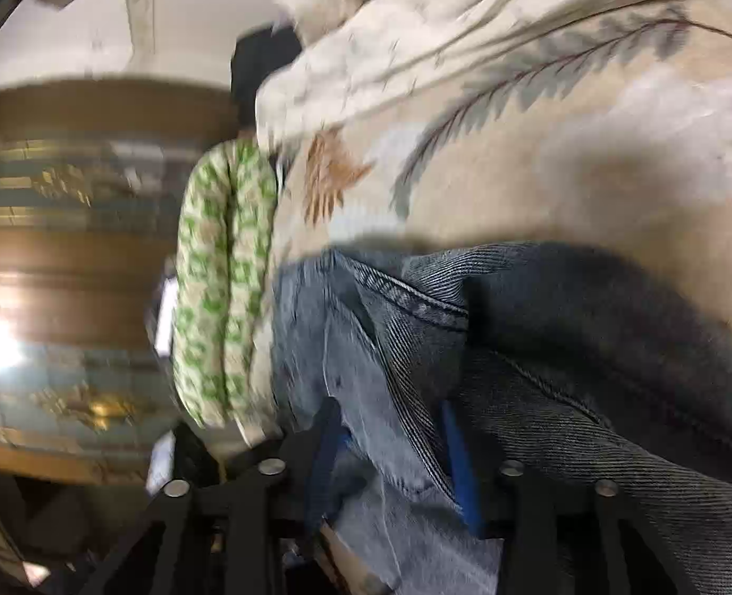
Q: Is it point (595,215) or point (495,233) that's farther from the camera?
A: Probably point (495,233).
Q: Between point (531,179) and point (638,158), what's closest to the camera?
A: That would be point (638,158).
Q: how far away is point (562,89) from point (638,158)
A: My estimate is 0.059 m.
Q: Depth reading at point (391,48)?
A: Approximately 0.228 m.
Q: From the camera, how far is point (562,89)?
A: I'd estimate 0.120 m.
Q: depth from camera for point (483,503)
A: Roughly 0.061 m.
